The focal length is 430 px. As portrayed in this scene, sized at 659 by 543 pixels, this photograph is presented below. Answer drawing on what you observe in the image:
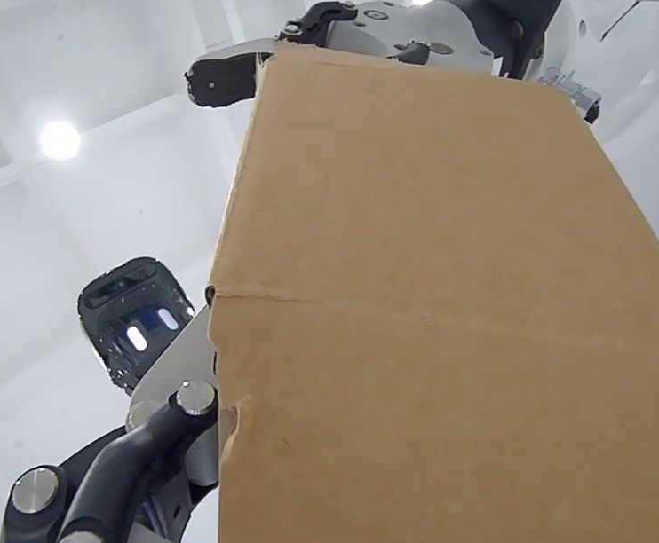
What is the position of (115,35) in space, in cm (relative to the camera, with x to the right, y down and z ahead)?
(-181.7, -199.8, 331.8)

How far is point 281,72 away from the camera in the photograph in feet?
0.335

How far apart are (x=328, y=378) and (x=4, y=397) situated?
4749mm

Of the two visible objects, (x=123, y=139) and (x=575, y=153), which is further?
(x=123, y=139)

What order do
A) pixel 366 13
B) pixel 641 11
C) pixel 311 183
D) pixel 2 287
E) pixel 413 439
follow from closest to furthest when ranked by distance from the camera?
pixel 413 439 → pixel 311 183 → pixel 366 13 → pixel 641 11 → pixel 2 287

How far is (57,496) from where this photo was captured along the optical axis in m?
0.067

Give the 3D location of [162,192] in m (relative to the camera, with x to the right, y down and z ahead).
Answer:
(-1.614, -0.731, 3.837)

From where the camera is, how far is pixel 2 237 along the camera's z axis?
3261 millimetres

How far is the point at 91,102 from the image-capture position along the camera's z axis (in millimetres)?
3369

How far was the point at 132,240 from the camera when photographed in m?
3.812

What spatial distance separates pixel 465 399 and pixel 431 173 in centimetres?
4.4

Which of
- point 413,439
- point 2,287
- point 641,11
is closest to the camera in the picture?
point 413,439

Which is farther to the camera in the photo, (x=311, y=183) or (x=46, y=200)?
(x=46, y=200)

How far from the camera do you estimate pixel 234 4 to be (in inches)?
137.13

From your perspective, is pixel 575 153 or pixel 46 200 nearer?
pixel 575 153

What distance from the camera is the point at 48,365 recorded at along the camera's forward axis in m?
3.617

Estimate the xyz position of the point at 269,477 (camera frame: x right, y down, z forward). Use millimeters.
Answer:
(-8, 25, 50)

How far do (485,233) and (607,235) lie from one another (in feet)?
0.069

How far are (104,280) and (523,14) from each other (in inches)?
21.96

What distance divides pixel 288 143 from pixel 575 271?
0.053m

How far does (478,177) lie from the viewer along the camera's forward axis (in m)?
0.083

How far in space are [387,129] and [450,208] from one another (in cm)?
2.7

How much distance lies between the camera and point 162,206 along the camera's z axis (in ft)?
12.681
